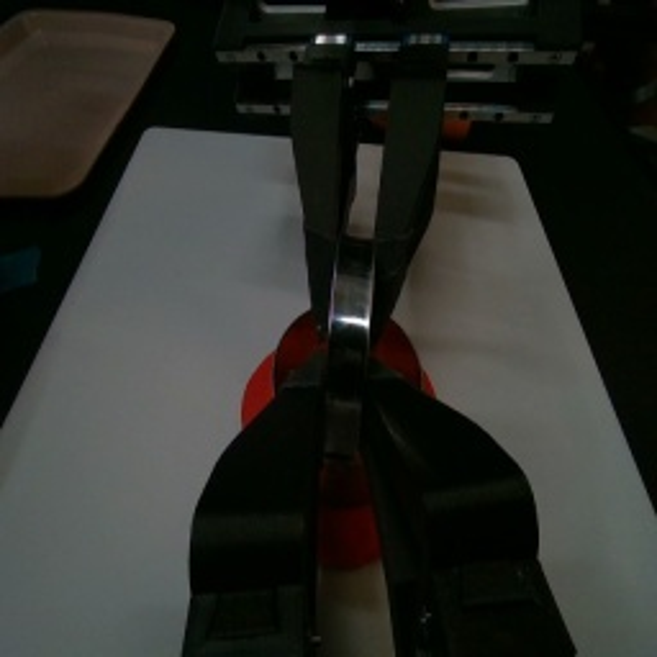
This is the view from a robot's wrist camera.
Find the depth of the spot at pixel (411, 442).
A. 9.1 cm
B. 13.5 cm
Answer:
A.
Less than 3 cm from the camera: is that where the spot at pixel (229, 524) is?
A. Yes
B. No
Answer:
B.
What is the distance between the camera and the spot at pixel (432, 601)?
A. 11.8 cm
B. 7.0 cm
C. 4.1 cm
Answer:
B.
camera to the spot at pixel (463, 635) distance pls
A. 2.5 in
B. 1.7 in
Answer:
A.
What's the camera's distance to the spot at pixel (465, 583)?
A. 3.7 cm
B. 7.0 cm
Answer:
B.
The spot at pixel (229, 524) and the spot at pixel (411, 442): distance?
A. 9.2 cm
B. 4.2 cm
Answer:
B.
